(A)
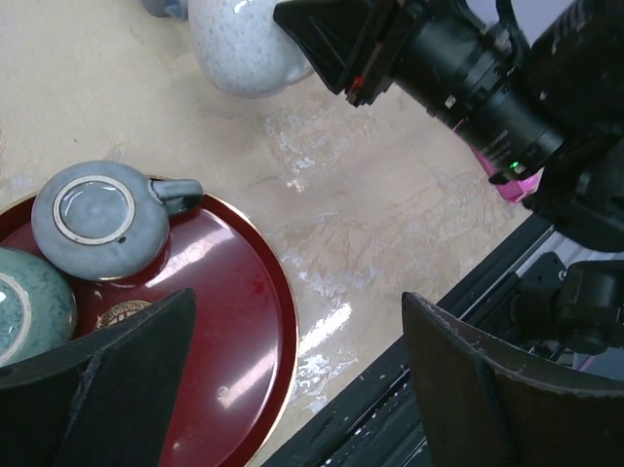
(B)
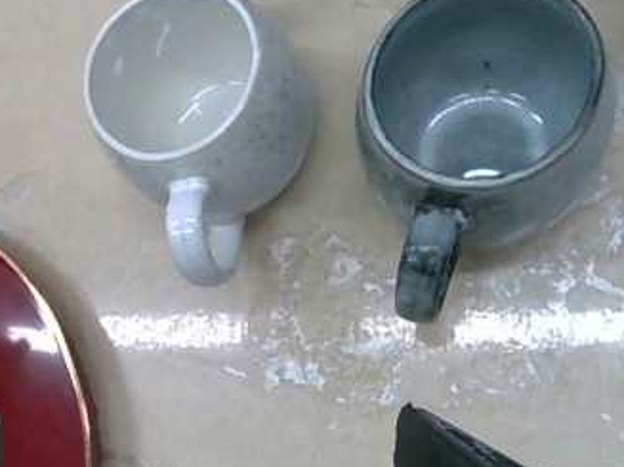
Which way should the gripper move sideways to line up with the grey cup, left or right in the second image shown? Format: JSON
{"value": "right"}

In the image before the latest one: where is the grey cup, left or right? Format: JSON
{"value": "left"}

